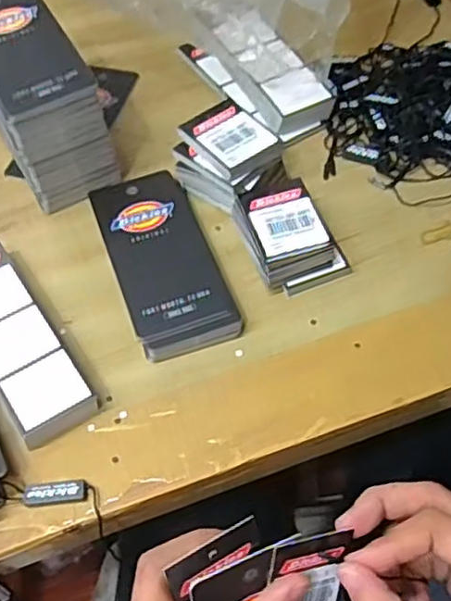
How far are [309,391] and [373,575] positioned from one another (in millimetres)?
101

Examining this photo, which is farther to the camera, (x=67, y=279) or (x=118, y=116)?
(x=118, y=116)

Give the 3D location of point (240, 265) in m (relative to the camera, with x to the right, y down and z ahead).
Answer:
(0.009, -0.018, 0.367)

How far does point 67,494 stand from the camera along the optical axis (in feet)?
0.94

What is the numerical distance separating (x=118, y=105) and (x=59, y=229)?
10.8 cm

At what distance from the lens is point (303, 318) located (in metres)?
0.34

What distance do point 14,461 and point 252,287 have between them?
15.2cm

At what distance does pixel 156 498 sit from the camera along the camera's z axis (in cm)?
29.4

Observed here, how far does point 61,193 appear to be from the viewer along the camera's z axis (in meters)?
0.39

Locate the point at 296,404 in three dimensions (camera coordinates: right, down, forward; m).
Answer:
(0.035, 0.052, 0.312)

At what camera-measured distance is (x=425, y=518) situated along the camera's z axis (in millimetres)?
238

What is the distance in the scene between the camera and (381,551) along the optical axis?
9.46 inches

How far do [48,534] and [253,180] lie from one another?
0.22m

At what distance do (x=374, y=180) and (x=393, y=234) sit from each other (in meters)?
0.04

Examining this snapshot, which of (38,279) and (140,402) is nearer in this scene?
(140,402)

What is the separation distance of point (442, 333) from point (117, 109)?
0.26 metres

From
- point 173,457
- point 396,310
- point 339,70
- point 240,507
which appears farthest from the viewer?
point 240,507

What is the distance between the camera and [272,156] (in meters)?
0.38

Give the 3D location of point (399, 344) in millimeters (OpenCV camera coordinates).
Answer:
(90, 24, 329)

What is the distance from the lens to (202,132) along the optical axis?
0.39 m

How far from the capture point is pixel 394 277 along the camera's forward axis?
1.156 ft

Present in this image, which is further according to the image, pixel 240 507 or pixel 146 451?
pixel 240 507

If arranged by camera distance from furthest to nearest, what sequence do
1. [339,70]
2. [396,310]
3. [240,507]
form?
[240,507] → [339,70] → [396,310]
